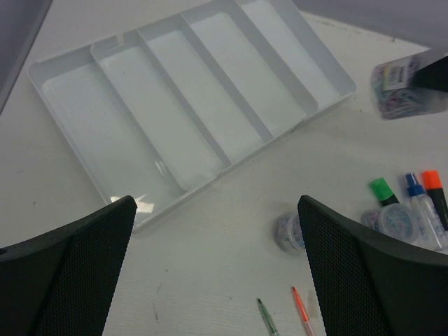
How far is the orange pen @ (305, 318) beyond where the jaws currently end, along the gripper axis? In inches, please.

Estimated 0.5 in.

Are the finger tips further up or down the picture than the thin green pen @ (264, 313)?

In the picture, the finger tips appear further up.

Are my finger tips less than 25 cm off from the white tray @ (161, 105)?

No

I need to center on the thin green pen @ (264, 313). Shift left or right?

Pretty sure it's right.

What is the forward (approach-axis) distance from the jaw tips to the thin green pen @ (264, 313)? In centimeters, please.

1.8 cm.

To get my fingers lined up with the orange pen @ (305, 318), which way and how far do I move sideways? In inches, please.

About 4.5 in to the right.

